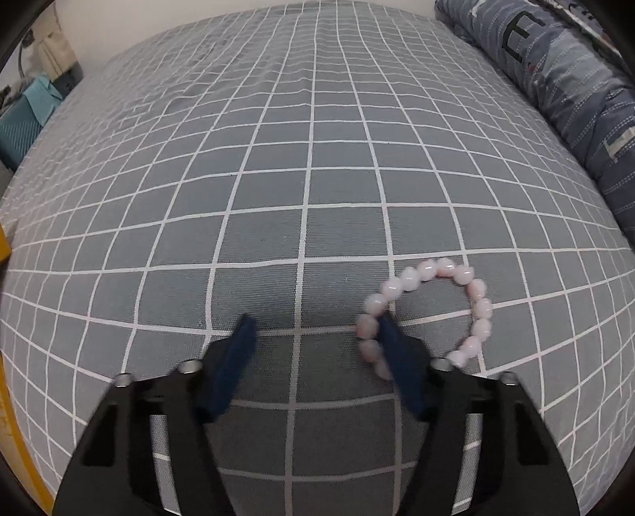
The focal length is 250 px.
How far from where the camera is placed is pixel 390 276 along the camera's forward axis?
122 mm

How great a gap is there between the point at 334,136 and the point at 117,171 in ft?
0.73

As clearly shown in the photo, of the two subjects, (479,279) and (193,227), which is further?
(193,227)

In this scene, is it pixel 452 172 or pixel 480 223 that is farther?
pixel 452 172

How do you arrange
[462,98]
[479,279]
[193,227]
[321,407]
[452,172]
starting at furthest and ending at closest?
[462,98], [452,172], [193,227], [479,279], [321,407]

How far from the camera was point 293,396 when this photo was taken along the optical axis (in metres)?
0.09

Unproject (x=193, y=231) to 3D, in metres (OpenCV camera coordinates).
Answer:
(-0.077, -0.017, 0.139)

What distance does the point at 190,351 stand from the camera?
0.339 ft

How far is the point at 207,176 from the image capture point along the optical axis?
16.3cm

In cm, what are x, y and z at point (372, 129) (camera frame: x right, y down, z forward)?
(4.9, -11.4, 19.3)

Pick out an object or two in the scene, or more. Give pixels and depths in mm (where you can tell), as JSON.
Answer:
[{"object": "blue patterned pillow", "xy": [565, 90]}, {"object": "pink bead bracelet", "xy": [429, 314]}, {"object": "grey bedsheet", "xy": [277, 178], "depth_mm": 159}, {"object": "teal box", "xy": [22, 126]}]

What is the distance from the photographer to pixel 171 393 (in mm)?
56

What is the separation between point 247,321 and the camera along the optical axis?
0.335 feet

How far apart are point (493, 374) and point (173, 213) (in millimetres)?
219

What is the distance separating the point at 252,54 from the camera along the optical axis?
0.32 m

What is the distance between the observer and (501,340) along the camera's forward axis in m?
0.10

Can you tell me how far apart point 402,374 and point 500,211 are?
0.496ft

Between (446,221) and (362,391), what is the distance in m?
0.11
